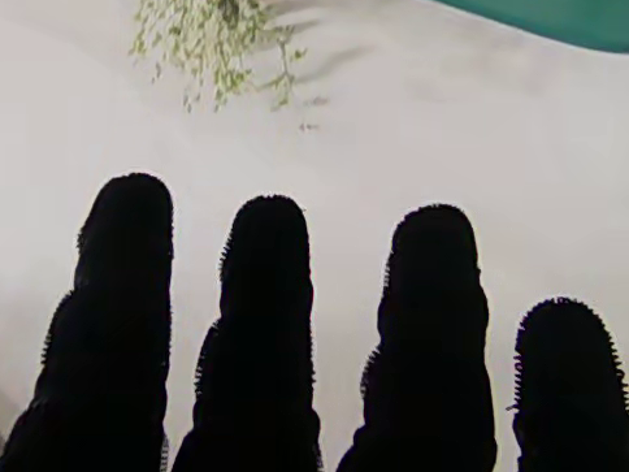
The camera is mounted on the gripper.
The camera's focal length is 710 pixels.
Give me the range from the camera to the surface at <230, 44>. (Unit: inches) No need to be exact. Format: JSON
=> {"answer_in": 24}
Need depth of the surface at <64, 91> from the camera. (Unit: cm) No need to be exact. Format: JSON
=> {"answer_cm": 68}
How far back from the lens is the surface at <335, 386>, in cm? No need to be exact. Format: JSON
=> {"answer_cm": 57}
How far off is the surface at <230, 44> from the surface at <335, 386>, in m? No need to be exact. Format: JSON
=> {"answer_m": 0.29}
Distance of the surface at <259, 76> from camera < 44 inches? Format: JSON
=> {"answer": true}
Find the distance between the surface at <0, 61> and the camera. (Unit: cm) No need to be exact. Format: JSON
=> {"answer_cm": 72}
